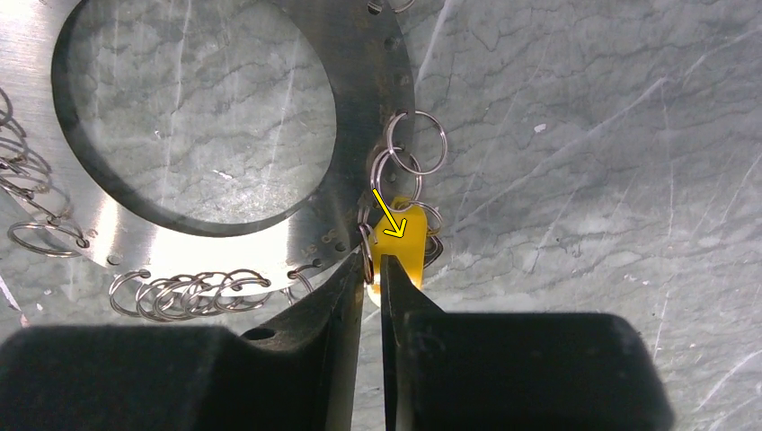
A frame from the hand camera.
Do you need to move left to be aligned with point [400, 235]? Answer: No.
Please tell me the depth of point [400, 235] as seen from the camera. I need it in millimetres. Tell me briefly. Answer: 148 mm or so.
